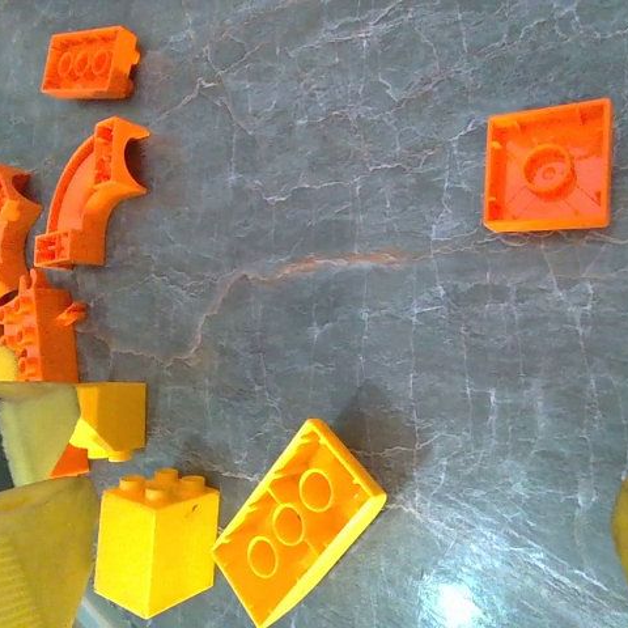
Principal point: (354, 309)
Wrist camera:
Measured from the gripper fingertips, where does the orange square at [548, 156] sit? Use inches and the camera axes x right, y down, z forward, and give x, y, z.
(2.1, -3.0, 1.8)
